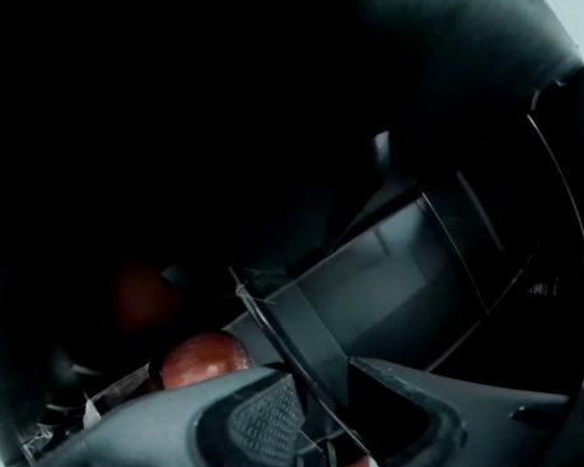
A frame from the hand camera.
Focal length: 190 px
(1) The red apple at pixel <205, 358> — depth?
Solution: 11.8 cm
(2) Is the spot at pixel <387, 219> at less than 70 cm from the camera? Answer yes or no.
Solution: Yes
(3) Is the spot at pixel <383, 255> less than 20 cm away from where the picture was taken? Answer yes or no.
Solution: No
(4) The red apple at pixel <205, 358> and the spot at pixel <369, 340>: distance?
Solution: 23.8 cm
